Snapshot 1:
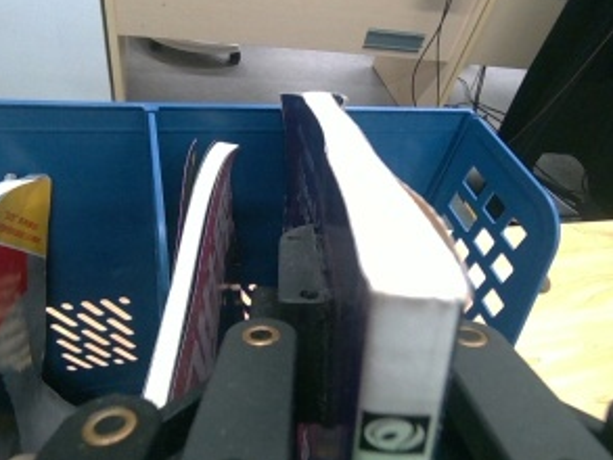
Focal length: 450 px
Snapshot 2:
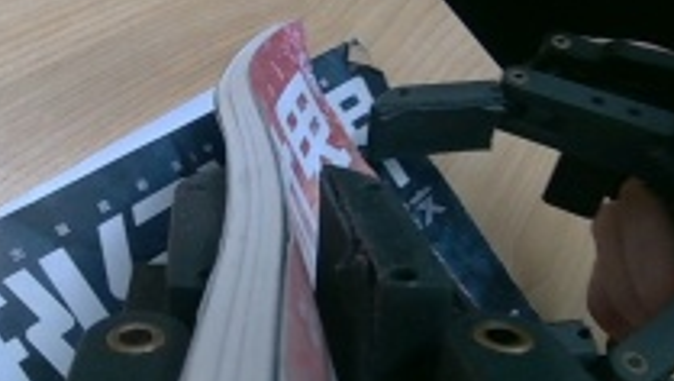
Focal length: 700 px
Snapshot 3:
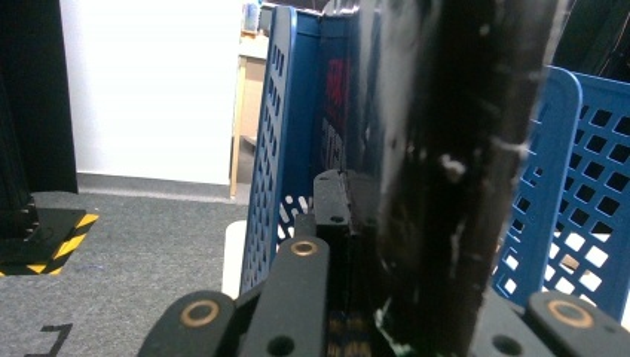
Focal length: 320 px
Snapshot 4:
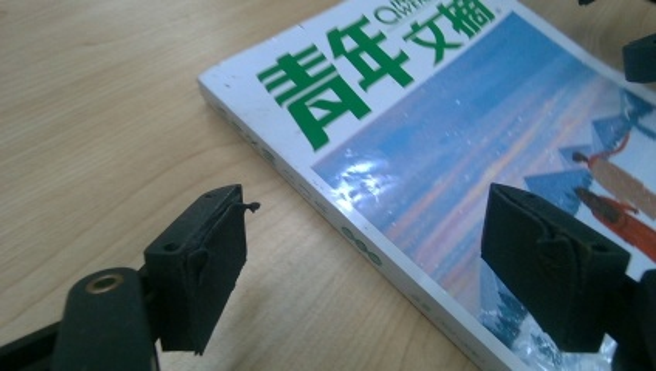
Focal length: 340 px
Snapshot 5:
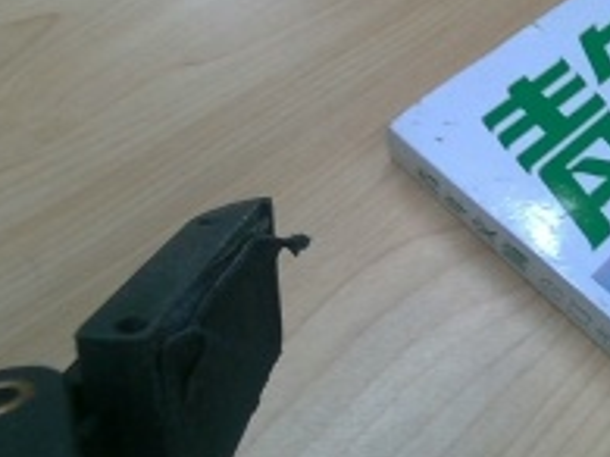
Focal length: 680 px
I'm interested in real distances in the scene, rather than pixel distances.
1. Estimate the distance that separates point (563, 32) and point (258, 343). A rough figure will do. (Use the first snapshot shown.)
Close to 165cm.
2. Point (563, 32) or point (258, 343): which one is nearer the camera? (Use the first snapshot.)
Point (258, 343) is in front.
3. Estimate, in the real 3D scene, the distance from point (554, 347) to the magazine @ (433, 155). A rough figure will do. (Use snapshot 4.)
Around 8cm, point to point.
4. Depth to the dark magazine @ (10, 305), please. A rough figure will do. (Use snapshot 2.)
About 14cm from the camera.
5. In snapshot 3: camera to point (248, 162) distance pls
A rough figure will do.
Its depth is about 196cm.
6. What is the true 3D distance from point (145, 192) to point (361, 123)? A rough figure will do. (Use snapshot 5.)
Around 7cm.
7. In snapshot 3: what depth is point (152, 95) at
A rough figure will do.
Around 131cm.
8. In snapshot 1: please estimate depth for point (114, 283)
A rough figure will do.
Depth: 26cm.
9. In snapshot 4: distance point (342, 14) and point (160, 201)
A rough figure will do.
roughly 14cm
